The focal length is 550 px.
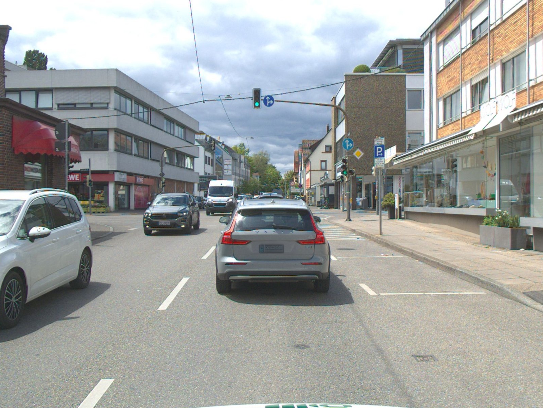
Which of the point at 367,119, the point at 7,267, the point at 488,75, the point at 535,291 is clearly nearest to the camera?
the point at 7,267

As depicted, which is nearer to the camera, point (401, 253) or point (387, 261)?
point (387, 261)

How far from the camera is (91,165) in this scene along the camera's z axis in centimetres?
4974

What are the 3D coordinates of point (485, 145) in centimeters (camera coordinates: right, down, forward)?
(646, -168, 1640)

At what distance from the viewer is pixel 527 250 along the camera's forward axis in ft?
42.9

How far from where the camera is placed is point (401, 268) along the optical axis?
1180cm

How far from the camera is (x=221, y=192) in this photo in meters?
41.3

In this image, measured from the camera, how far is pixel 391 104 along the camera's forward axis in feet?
150

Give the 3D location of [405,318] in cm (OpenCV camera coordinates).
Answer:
(175, 142, 713)

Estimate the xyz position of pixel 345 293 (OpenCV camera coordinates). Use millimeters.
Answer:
(1202, 1393, 8920)

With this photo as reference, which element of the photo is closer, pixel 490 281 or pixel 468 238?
pixel 490 281

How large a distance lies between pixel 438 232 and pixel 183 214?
9.56 meters

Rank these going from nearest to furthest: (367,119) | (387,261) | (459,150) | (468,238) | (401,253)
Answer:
(387,261), (401,253), (468,238), (459,150), (367,119)

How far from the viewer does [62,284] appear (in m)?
8.26

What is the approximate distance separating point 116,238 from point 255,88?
12039mm

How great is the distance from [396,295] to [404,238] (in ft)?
29.5

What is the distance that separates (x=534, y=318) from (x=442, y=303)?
133 cm

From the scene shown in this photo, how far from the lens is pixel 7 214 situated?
30.2ft

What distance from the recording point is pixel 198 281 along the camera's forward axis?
400 inches

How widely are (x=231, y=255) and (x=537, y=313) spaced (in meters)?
4.25

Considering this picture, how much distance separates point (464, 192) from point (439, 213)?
203cm

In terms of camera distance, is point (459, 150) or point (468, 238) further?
point (459, 150)

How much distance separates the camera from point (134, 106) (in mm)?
55923
